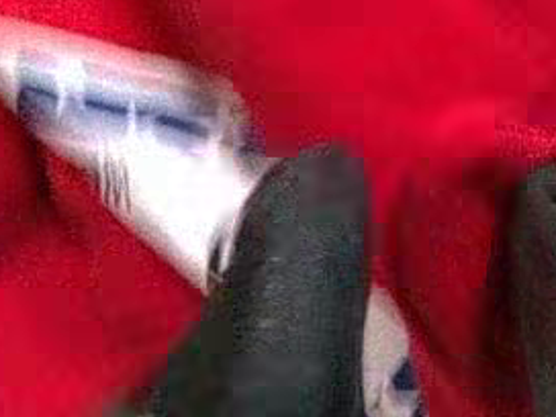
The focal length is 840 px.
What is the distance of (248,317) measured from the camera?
0.216ft

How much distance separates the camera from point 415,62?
133 mm

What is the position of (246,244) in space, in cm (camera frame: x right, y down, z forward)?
(-0.3, 0.3, 7.5)

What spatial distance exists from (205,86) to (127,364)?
0.243 ft

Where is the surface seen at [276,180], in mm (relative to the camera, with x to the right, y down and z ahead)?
(0, -3, 85)

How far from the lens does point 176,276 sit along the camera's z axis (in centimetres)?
19.4

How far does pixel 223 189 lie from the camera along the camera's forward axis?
0.552 feet

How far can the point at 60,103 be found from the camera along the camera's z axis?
196 mm

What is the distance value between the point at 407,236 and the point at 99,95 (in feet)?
0.351

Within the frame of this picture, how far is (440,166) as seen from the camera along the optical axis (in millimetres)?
97

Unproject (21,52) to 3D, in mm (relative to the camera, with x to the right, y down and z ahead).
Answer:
(-61, -38, 206)

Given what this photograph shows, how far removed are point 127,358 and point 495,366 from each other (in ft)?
0.424

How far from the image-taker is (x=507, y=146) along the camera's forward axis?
89 mm

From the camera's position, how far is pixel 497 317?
9.4 cm

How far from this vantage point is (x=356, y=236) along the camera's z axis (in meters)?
0.080
